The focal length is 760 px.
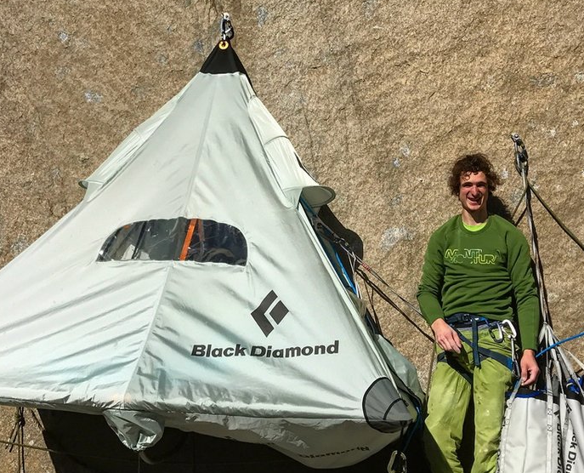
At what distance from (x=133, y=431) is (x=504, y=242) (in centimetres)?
200

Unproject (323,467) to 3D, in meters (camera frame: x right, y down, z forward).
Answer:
(0.15, 1.09, 3.62)

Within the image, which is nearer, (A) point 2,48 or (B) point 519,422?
(B) point 519,422

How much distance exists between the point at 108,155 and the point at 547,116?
2.64m

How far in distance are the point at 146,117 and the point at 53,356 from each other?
190 cm

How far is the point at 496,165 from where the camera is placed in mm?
4251

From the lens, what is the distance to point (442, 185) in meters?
4.35

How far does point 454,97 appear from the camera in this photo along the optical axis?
4348 mm

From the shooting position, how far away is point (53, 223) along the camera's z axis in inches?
187

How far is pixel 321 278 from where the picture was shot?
3.58 metres

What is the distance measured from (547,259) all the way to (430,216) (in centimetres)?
68

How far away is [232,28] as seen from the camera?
15.7 feet

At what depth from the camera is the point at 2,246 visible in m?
4.73

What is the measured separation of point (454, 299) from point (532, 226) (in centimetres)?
66

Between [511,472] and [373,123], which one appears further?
[373,123]

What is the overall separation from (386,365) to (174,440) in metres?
1.60

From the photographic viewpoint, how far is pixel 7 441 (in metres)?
4.50

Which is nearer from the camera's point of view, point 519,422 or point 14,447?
point 519,422

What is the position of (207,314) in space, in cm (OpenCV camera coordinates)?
(-38, 35, 345)

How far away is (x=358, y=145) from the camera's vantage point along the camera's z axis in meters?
4.51

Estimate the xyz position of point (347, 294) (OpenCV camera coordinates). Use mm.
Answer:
(260, 272, 3582)
